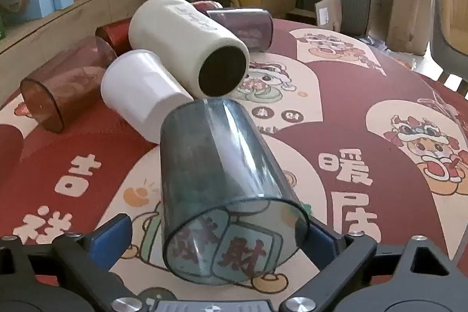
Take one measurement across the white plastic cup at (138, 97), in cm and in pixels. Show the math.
Actual span ≈ 5.4 cm
Edge pixels: (122, 117), (165, 68)
Span in the image = √((165 - 122)² + (117 - 68)²) = 65 px
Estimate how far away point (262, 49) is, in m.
0.381
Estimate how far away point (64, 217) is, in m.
0.185
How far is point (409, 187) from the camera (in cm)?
19.4
